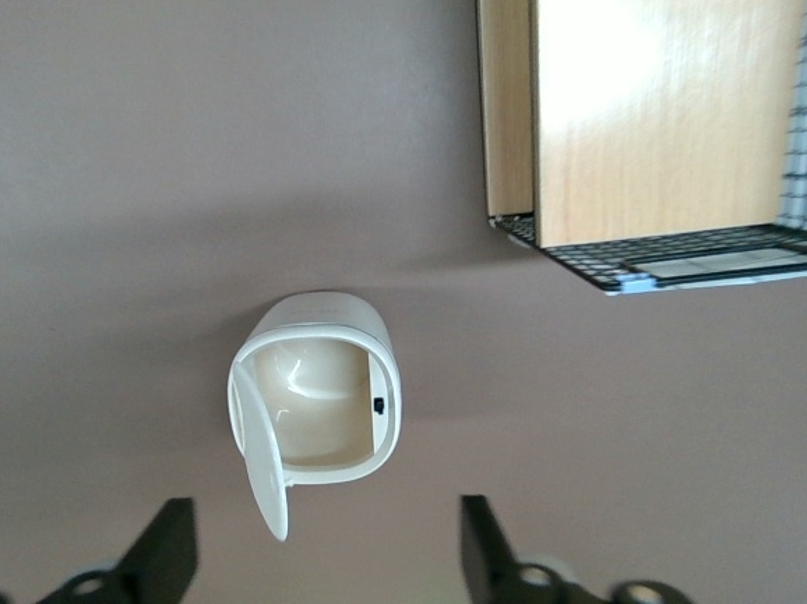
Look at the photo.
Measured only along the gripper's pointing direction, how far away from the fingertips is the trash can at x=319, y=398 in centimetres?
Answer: approx. 38.3cm
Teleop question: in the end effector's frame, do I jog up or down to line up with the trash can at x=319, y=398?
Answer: down
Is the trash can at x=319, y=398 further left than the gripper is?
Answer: yep
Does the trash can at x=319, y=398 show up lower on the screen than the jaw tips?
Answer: nope
